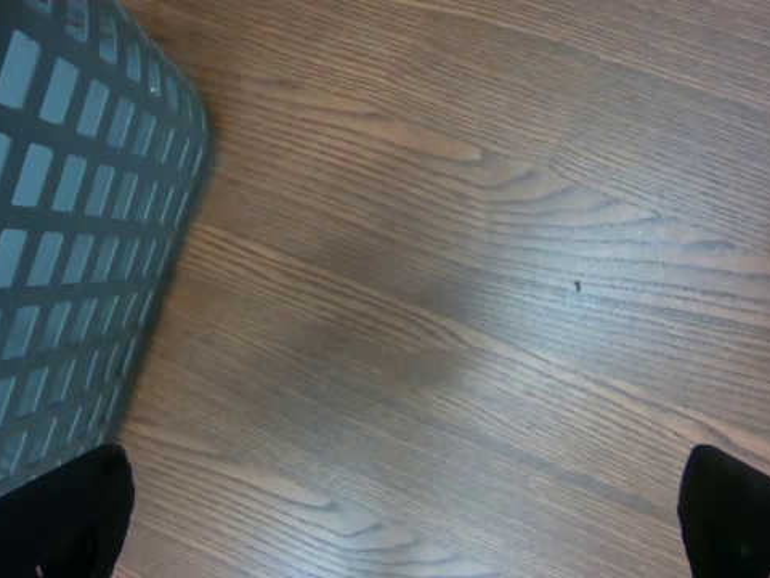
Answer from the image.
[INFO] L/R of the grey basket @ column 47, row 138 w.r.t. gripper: Left.
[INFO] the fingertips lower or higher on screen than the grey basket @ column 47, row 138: Lower.
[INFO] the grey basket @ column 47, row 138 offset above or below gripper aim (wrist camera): Up 3.4 centimetres.
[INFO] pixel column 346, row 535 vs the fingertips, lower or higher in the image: Lower.
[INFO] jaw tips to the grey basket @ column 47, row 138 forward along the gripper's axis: 15.3 centimetres.
